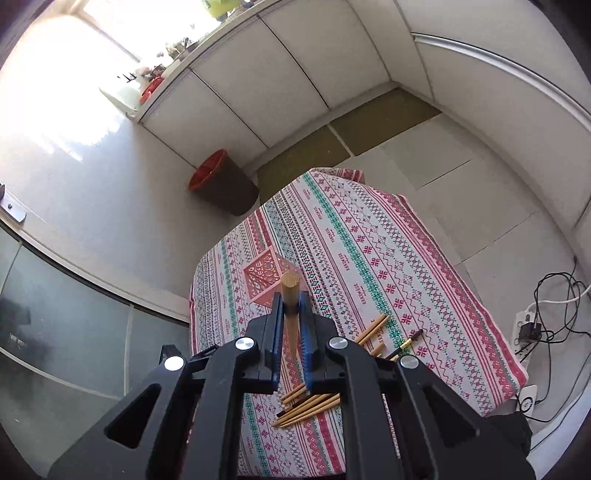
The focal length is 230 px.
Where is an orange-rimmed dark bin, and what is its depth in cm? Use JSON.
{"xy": [218, 180], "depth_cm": 98.9}
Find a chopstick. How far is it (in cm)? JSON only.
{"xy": [292, 394], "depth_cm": 33.6}
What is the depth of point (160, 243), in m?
0.774
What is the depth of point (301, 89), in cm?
94.0
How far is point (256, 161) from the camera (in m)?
1.254
